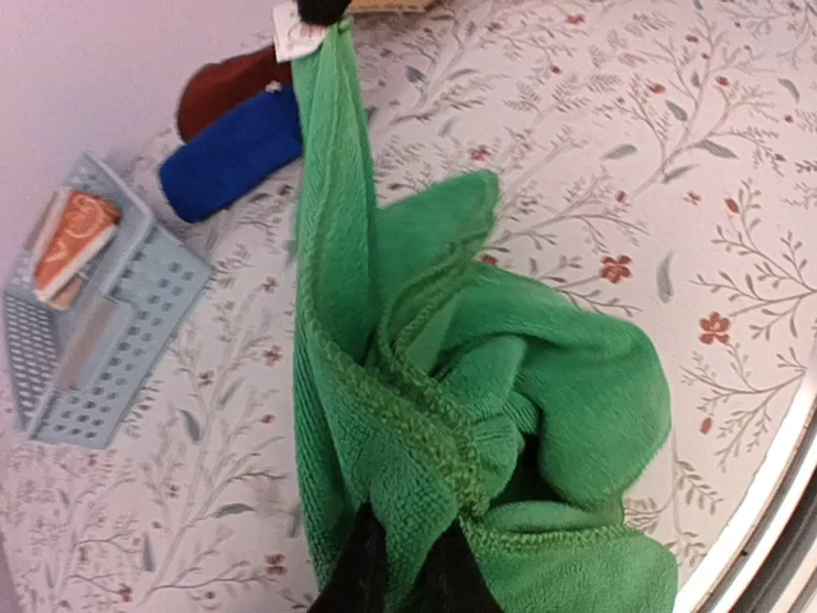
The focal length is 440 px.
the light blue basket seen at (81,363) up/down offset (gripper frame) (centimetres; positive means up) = -6
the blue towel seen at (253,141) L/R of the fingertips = left
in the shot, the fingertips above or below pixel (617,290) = below
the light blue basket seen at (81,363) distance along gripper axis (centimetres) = 14
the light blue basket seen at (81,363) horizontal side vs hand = left
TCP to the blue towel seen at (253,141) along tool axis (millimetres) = 274
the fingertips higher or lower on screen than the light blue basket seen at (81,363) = lower
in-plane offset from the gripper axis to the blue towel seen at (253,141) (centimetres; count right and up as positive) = [-12, 7]
